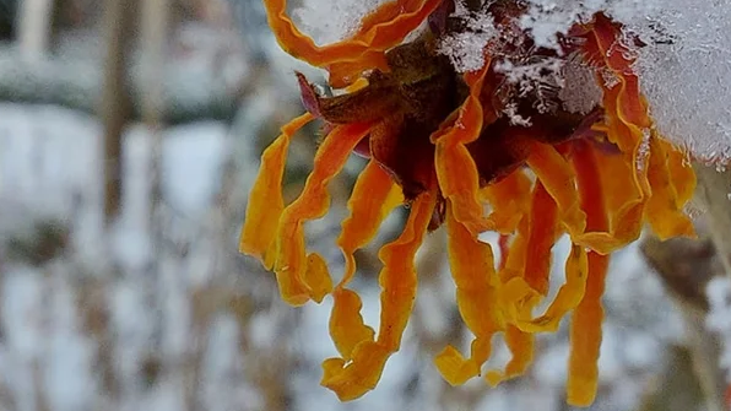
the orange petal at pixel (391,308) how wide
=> 0.2 centimeters
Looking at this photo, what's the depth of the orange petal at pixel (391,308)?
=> 7.2 centimeters
